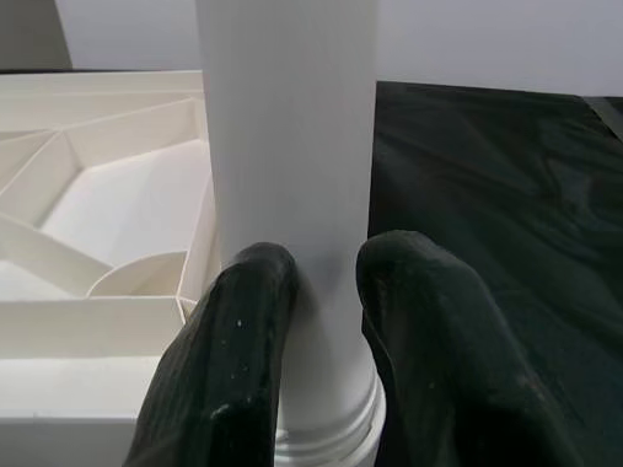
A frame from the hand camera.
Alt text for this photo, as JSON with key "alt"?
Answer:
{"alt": "Two dark gripper fingers around a white cylindrical post, with a white compartmented tray to the left"}
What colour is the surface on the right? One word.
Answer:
Black
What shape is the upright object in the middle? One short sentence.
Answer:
It is a cylinder.
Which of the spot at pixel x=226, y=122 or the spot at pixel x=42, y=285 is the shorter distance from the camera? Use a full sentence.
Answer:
The nearer to the camera, of the spot at pixel x=226, y=122 and the spot at pixel x=42, y=285, is the spot at pixel x=226, y=122.
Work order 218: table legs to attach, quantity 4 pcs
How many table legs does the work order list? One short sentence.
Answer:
The work order lists 4 pcs.
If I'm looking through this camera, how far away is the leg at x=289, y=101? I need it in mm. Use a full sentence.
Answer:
The camera's distance to the leg at x=289, y=101 comes out to 87 mm.
